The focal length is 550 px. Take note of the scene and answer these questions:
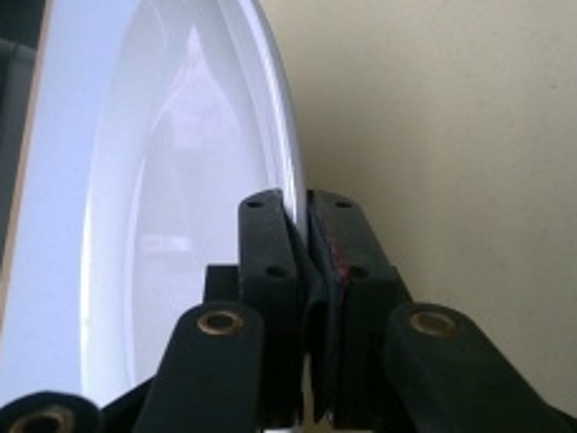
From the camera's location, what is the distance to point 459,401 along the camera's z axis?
0.06 m

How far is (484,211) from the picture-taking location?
0.526 ft

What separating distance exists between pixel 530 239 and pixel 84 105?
33.6 centimetres

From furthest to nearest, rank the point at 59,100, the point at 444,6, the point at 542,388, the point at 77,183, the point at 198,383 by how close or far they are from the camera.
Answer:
the point at 59,100 > the point at 77,183 > the point at 444,6 > the point at 542,388 > the point at 198,383

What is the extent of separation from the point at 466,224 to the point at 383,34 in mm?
78

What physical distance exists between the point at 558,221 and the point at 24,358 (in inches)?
14.69

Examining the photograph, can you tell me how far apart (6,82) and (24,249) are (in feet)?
4.70

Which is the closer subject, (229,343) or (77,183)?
(229,343)

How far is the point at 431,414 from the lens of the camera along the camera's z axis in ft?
0.20

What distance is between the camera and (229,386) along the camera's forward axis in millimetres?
61

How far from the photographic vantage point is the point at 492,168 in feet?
0.53

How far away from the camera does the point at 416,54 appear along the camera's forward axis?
0.614 ft

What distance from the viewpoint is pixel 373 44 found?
0.661ft

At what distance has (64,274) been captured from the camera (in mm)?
362

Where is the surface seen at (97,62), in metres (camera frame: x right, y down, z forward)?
(-0.140, -0.113, 0.391)

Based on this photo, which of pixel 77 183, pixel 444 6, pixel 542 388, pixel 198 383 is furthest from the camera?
pixel 77 183

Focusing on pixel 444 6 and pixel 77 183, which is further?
pixel 77 183

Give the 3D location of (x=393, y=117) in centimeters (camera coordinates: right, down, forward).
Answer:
(3.5, -3.3, 18.9)

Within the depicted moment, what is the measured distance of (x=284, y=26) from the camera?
0.787ft

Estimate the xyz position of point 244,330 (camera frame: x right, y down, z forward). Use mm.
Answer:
(-6, 15, 72)

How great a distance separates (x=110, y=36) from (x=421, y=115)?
11.12 inches

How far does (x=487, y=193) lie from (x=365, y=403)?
97 millimetres

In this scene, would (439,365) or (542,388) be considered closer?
(439,365)
